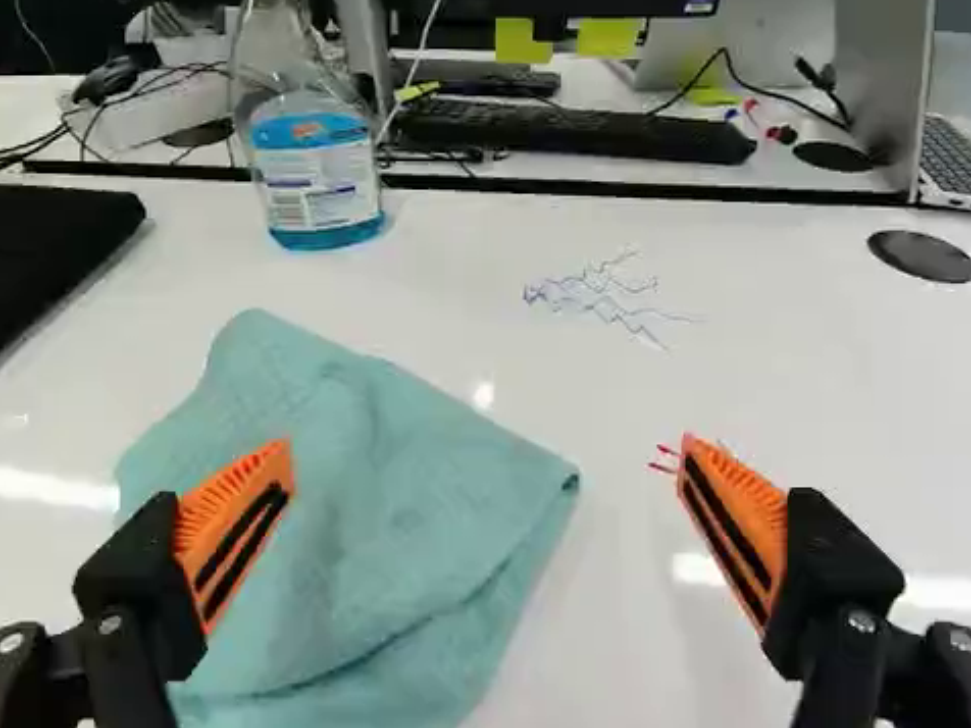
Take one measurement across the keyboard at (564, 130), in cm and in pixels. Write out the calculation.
True size ~ 43.6 cm
Endpoints: (398, 121), (751, 141)
Apparent size = sqrt((751 - 398)**2 + (141 - 121)**2) = 354 px
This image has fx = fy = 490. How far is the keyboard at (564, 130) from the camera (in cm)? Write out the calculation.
Distance = focal length * true size / apparent size = 490 * 43.6 / 354 = 60.4 cm
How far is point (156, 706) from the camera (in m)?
0.090
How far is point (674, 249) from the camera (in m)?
0.469
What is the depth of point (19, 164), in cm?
61.2
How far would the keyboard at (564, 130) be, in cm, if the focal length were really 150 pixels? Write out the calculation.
Distance = focal length * true size / apparent size = 150 * 43.6 / 354 = 18.5 cm
